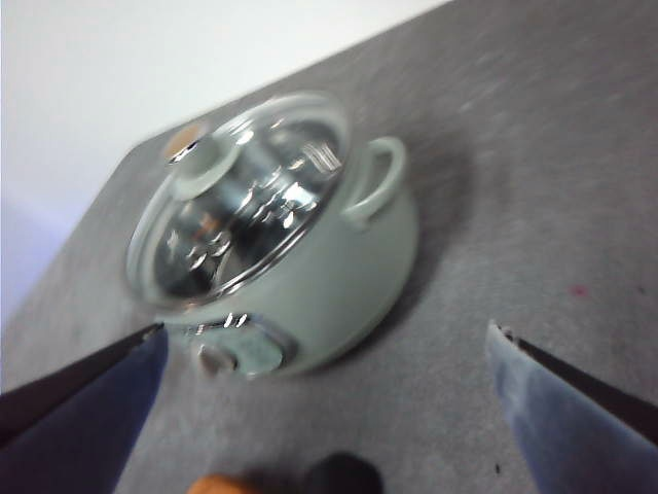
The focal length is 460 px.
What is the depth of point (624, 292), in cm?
30.7
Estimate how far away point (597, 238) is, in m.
0.34
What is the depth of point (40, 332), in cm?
75.3
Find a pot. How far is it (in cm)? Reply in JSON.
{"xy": [295, 270], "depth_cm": 31.0}
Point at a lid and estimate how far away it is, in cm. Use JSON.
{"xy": [245, 189], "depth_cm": 48.7}
